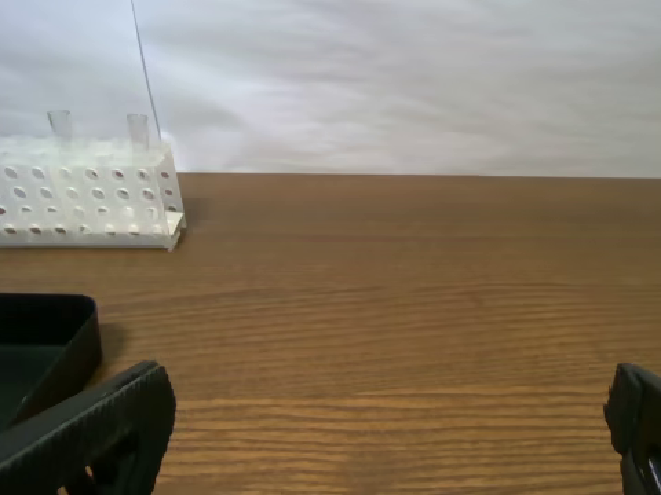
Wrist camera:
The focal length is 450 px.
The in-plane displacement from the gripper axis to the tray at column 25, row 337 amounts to 265 mm left and 133 mm down.
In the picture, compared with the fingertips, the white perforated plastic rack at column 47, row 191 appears higher.
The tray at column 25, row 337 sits 345 mm from the gripper's fingertips.
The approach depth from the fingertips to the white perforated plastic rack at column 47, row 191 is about 306 mm.
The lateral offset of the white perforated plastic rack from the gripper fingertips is 317 mm left.
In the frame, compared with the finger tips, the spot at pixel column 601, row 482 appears lower.
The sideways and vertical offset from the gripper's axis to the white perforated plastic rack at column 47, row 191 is 317 mm left and 71 mm down.
